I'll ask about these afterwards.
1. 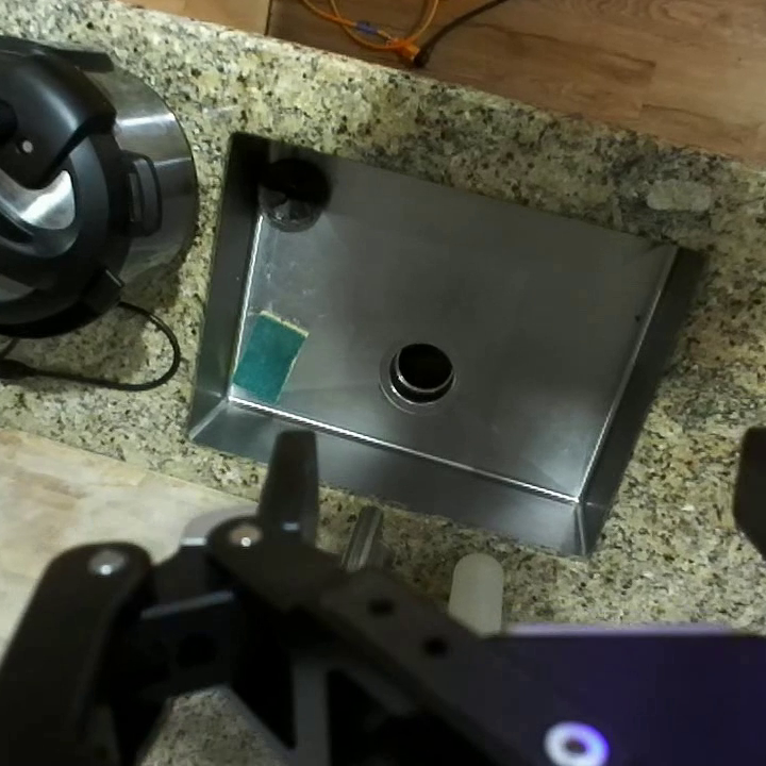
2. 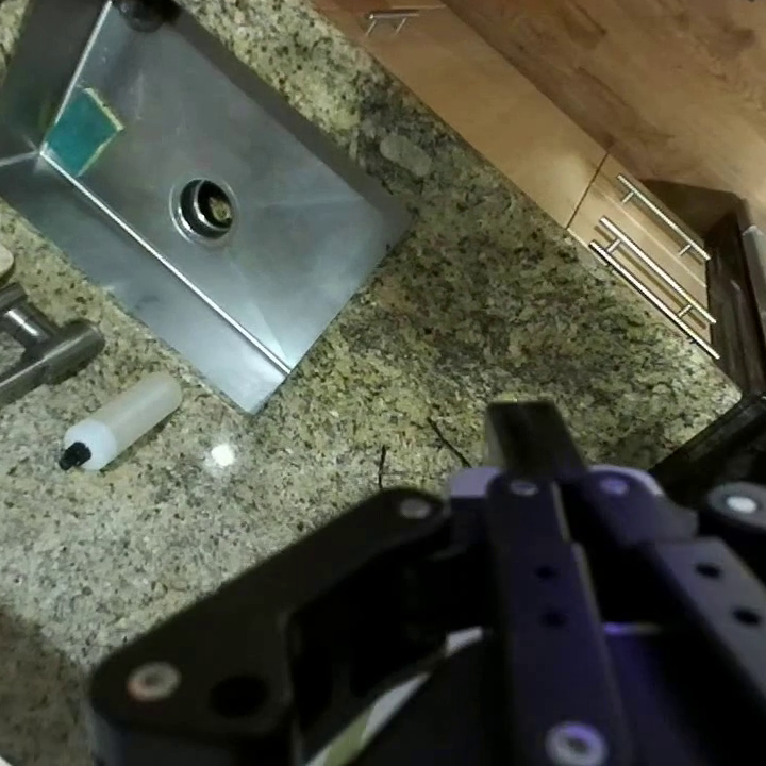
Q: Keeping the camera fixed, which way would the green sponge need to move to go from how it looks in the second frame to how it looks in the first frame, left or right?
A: right
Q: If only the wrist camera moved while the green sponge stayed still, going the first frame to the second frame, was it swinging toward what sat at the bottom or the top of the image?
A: the bottom
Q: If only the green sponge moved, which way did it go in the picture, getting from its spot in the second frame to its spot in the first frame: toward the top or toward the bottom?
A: toward the bottom
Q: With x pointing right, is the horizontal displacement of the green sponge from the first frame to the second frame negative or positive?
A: negative
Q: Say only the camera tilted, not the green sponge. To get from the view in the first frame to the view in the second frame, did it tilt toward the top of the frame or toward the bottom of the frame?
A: toward the bottom of the frame
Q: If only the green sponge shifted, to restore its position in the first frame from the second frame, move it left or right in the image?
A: right
